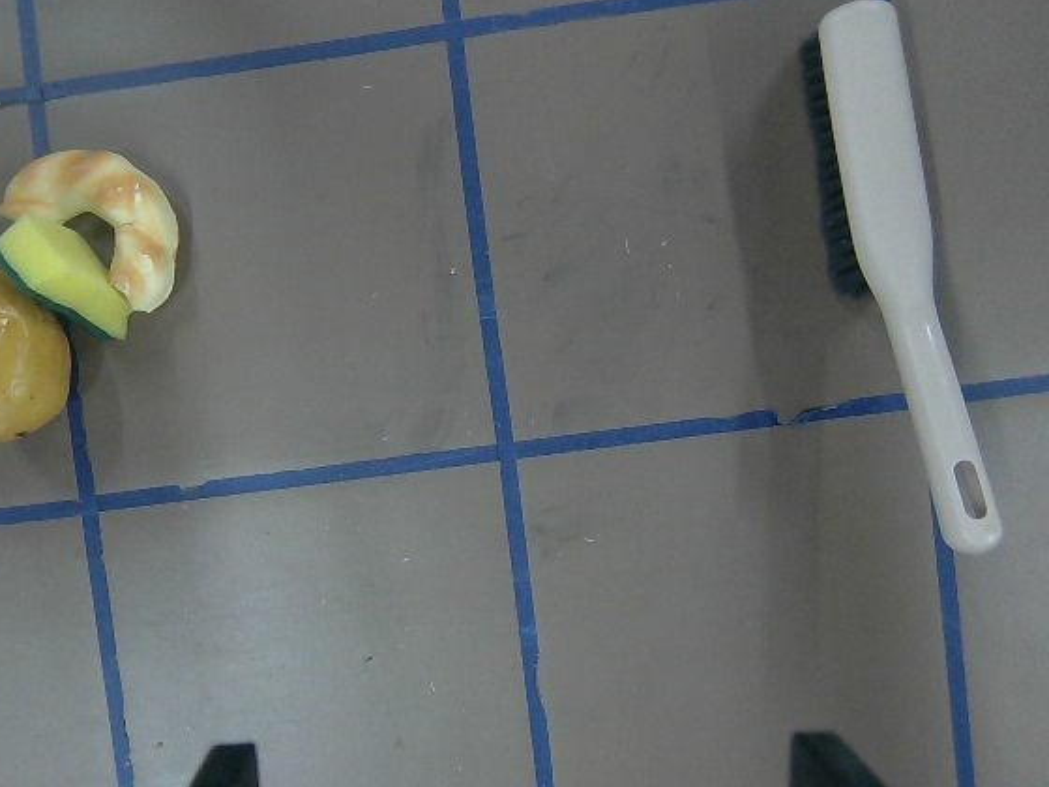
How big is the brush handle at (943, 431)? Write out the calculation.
Actual size ≈ 12.5 cm
Endpoints: (907, 303), (978, 552)
Size in the image = √((978 − 907)² + (552 − 303)²) = 259 px
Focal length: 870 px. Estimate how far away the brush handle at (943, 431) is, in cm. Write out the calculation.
Depth = focal length × actual size / size in the image = 870 × 12.5 / 259 = 42.0 cm
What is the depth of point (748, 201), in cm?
48.5
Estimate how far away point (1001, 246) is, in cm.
48.1
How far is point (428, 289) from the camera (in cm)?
49.3
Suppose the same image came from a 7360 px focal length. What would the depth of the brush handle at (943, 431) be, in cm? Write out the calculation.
Depth = focal length × actual size / size in the image = 7360 × 12.5 / 259 = 355.2 cm
